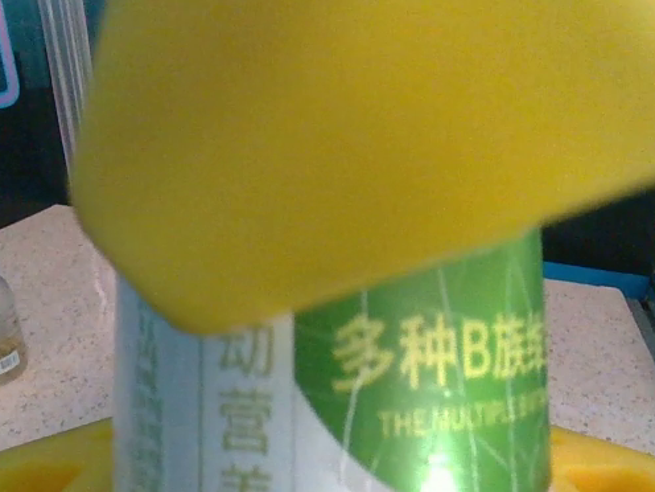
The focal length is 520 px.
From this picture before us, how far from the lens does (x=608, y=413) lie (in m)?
0.360

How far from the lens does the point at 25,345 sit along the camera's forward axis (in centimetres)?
40.7

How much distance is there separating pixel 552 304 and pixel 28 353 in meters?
0.463

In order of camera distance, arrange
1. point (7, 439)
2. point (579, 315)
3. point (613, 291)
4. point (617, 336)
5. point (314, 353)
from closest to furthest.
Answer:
point (314, 353), point (7, 439), point (617, 336), point (579, 315), point (613, 291)

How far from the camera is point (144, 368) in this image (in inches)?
2.03

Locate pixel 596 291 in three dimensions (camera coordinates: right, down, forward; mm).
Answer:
(271, 46, 522)

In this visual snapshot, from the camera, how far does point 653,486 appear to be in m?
0.067

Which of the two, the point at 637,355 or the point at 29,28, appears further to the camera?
the point at 29,28

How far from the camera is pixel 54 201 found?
0.694m

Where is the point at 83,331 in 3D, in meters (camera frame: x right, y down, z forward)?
(-0.207, 0.072, 0.430)

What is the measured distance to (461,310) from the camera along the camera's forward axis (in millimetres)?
49

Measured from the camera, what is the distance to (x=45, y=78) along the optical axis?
0.648 m

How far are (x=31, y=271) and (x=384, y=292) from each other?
0.568 meters

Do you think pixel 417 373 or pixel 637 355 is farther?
pixel 637 355

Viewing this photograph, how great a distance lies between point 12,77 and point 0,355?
40.1 cm

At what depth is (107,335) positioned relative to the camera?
1.393 ft

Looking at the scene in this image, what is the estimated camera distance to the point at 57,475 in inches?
2.71

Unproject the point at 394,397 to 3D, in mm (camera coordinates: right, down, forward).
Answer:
(6, 14, 48)

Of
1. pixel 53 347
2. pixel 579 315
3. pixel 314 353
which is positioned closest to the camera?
pixel 314 353

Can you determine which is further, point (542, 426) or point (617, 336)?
point (617, 336)

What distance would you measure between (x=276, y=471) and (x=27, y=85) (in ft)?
2.354

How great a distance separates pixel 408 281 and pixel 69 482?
2.16 inches
